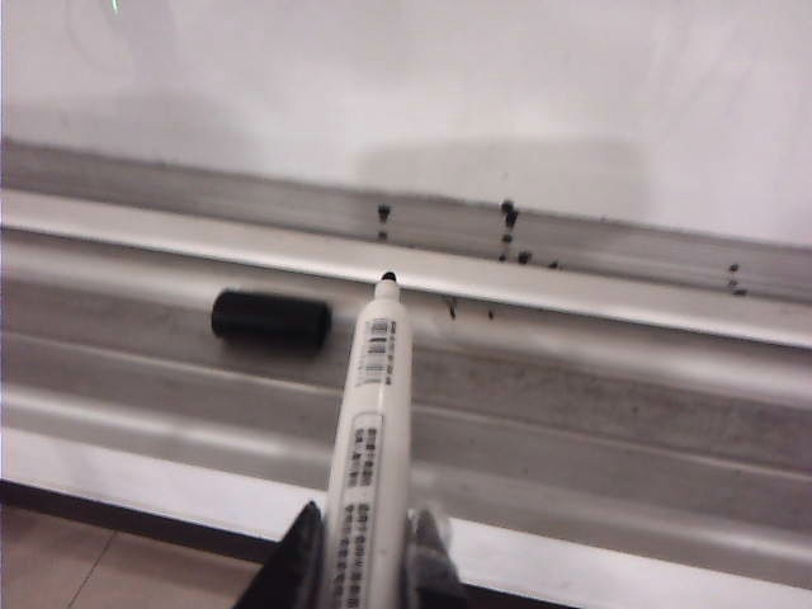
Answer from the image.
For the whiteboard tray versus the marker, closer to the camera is the marker.
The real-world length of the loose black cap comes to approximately 3cm.
